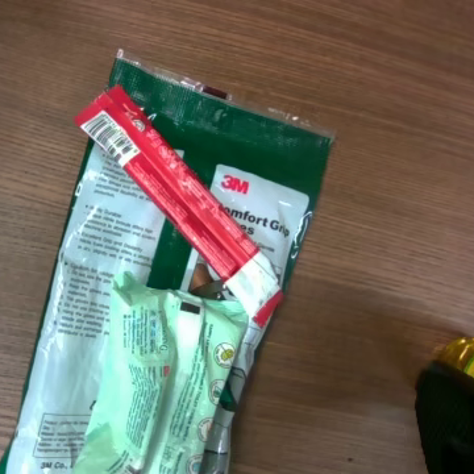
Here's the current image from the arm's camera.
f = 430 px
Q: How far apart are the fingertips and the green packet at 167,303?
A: About 12.9 cm.
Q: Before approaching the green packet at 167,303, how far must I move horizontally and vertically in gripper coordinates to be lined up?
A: Left: 1.4 cm; down: 5.7 cm.
